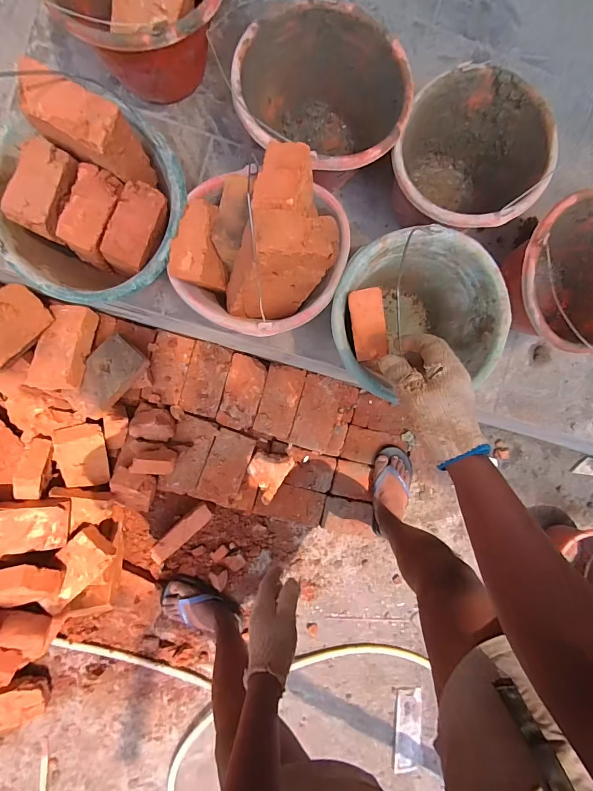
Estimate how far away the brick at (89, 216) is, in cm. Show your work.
Edges: (96, 166), (82, 260)
Real size ~ 12.5 cm
Apparent size = sqrt((96 - 82)**2 + (260 - 166)**2) = 95 px
Focal length ~ 380 px
Depth = focal length * real size / apparent size = 380 * 12.5 / 95 = 50.0 cm
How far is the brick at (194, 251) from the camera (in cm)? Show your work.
Edges: (200, 198), (200, 288)
Real size ~ 12.7 cm
Apparent size = 288 - 198 = 90 px
Depth = focal length * real size / apparent size = 380 * 12.7 / 90 = 53.6 cm
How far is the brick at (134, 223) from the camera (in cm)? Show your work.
Edges: (154, 188), (117, 272)
Real size ~ 12.0 cm
Apparent size = sqrt((154 - 117)**2 + (272 - 188)**2) = 92 px
Depth = focal length * real size / apparent size = 380 * 12.0 / 92 = 49.6 cm
